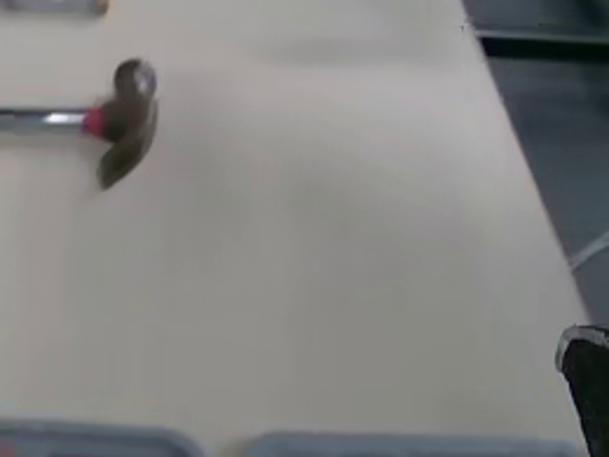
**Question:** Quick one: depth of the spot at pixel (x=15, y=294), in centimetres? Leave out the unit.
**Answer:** 33.5

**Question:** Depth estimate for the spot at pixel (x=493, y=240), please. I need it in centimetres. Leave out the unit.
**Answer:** 40.6

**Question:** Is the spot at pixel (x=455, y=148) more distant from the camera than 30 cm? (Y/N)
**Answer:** Y.

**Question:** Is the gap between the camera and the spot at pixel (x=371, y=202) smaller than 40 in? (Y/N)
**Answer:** Y.

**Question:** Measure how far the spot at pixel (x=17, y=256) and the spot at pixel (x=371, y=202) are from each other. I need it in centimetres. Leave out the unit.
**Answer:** 15.4

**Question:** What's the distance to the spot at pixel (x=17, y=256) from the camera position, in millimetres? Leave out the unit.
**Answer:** 349

